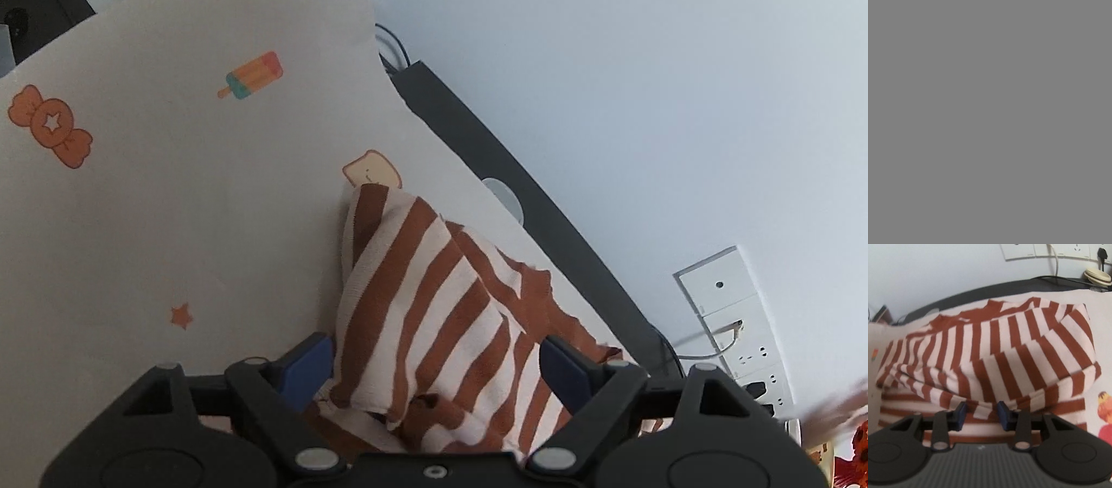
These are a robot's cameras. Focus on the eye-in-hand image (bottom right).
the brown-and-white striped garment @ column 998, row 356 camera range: 21 centimetres
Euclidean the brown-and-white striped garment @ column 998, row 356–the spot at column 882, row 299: 59 centimetres
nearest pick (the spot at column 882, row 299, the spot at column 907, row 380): the spot at column 907, row 380
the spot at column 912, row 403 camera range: 22 centimetres
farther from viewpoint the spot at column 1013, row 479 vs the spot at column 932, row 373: the spot at column 932, row 373
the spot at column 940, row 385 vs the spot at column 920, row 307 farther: the spot at column 920, row 307
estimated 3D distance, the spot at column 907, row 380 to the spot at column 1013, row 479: 25 centimetres
